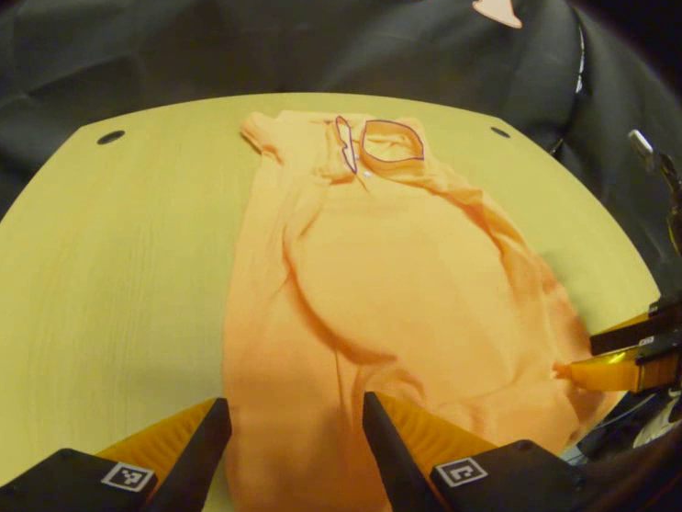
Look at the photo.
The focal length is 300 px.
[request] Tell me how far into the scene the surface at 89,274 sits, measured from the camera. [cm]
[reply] Estimated at 18.1 centimetres.
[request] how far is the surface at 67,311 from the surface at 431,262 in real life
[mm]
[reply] It comes to 318 millimetres.
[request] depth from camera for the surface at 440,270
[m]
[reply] I'd say 0.246 metres.
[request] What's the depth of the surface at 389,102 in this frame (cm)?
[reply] Estimated at 60.4 centimetres.
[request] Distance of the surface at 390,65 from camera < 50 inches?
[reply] Yep
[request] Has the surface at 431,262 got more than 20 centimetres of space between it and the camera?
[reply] Yep
